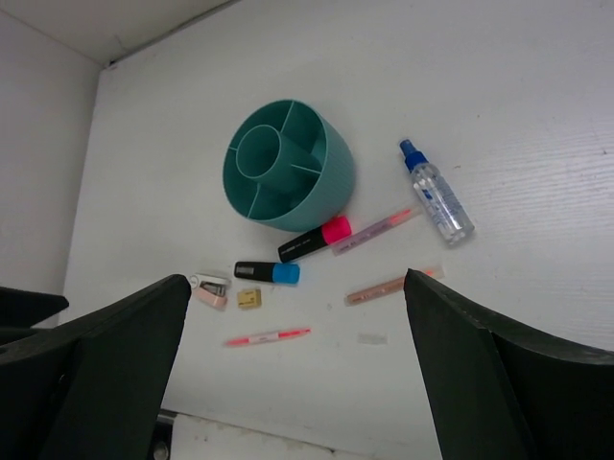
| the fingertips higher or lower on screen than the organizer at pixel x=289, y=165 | lower |
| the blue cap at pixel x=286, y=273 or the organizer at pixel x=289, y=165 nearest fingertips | organizer |
